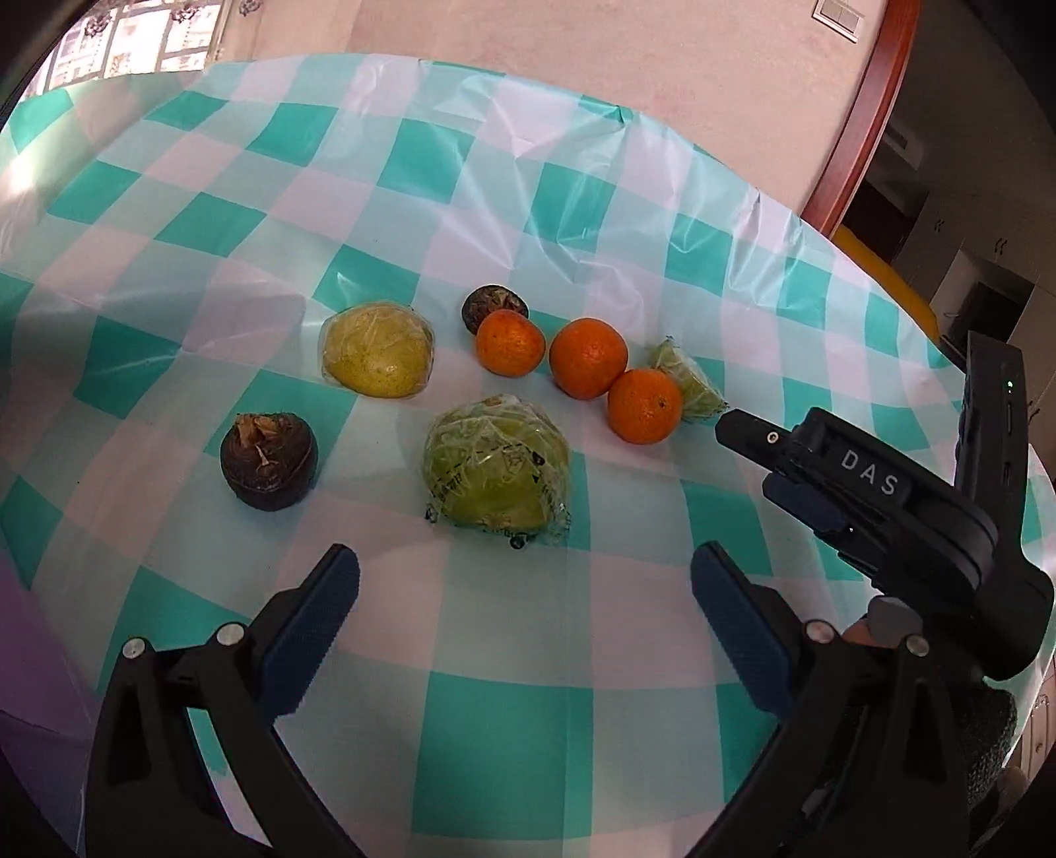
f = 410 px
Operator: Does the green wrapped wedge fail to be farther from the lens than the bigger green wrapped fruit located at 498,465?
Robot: no
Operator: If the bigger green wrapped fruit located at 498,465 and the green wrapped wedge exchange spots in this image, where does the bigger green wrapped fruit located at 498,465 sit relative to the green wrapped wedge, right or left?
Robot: right
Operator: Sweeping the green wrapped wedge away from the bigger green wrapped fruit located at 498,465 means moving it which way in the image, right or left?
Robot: right
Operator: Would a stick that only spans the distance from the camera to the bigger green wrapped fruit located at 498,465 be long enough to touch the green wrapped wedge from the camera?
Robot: no
